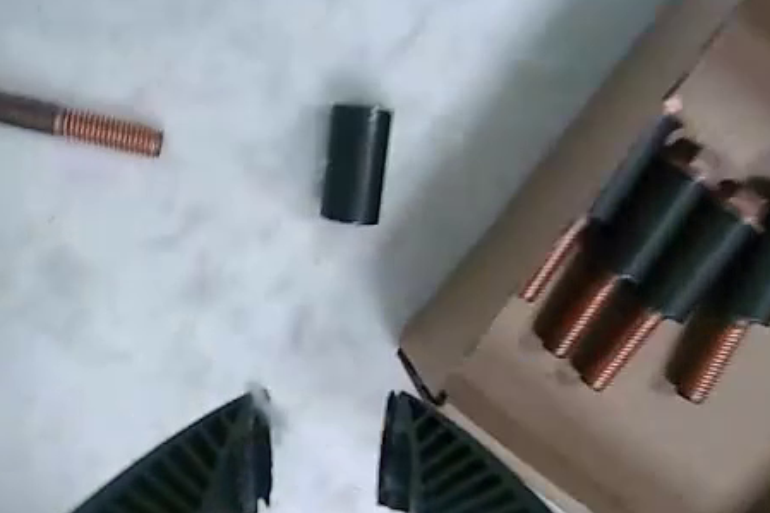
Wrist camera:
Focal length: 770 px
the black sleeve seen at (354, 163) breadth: 1.7 cm
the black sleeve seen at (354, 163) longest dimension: 3.3 cm
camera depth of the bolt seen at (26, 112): 21.0 cm
